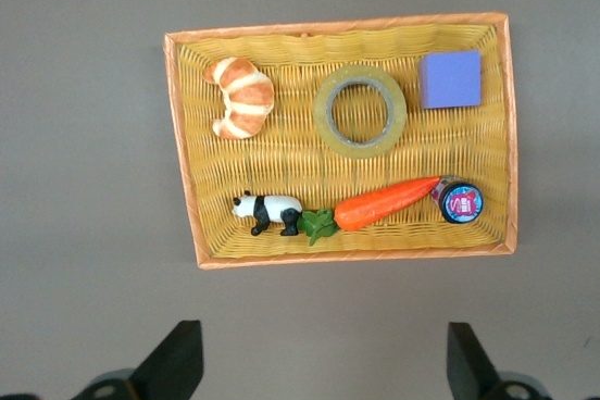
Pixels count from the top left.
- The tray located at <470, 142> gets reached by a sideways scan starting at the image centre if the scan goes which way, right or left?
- right
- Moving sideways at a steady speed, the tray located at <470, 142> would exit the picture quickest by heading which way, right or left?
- right
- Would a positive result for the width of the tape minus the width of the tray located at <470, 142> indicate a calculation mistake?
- yes
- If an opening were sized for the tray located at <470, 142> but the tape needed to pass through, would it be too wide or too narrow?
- too wide
